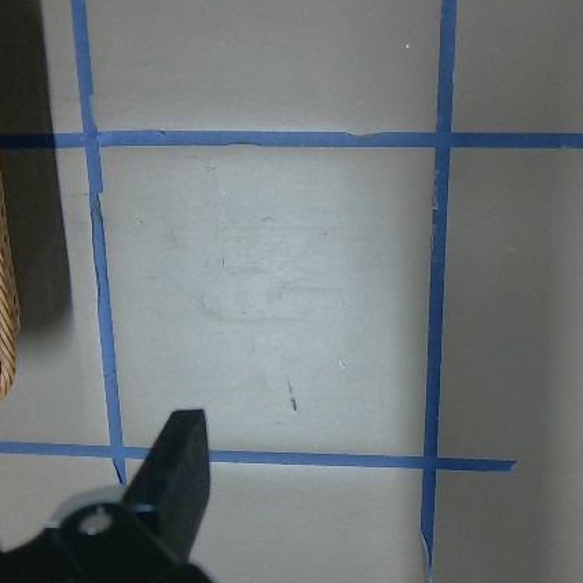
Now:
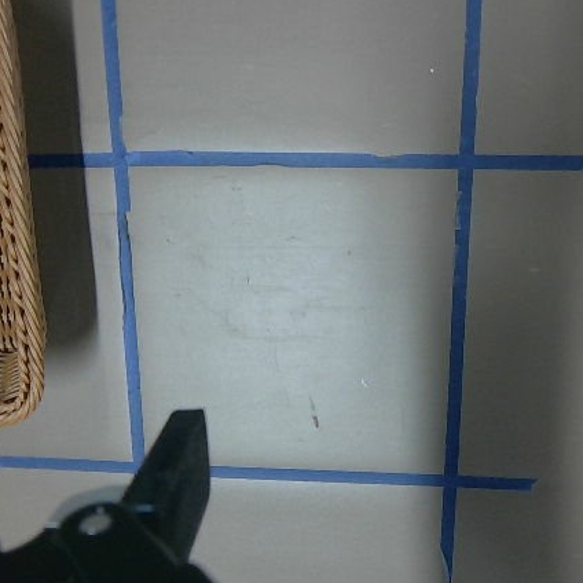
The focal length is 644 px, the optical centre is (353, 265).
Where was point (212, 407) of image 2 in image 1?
[189, 391]
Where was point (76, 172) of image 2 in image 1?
[47, 153]
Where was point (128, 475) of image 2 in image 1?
[106, 459]
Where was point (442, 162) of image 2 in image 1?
[418, 141]
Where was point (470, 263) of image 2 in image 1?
[448, 243]
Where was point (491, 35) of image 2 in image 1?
[467, 9]
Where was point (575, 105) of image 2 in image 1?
[553, 81]
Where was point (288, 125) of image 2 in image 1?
[261, 103]
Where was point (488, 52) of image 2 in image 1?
[464, 28]
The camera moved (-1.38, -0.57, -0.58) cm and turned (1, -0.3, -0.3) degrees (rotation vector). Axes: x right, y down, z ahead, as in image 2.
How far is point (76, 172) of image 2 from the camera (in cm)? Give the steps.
In image 1: (47, 153)
Lens distortion: small
Corrected for the turn = (47, 153) rotated by (-1, 0.3, 0.3) degrees = (53, 163)
Shift in x = 53 - 76 = -23 px
Pixels from centre = 53 - 353 = -300 px
Depth = (focal length * move right - pixels from centre * move ahead) / shift = (644 * (-1.38) - (-300) * (-0.58)) / (-23) = (-888.72 - 174) / (-23) = -1062.72 / (-23) = 46.2 cm
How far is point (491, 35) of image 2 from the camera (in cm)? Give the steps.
In image 1: (467, 9)
Lens distortion: small
Corrected for the turn = (467, 9) rotated by (-1, 0.3, 0.3) degrees = (471, 22)
Shift in x = 471 - 491 = -20 px
Pixels from centre = 471 - 353 = 118 px
Depth = (focal length * move right - pixels from centre * move ahead) / shift = (644 * (-1.38) - 118 * (-0.58)) / (-20) = (-888.72 - (-68.44)) / (-20) = -820.28 / (-20) = 41.0 cm
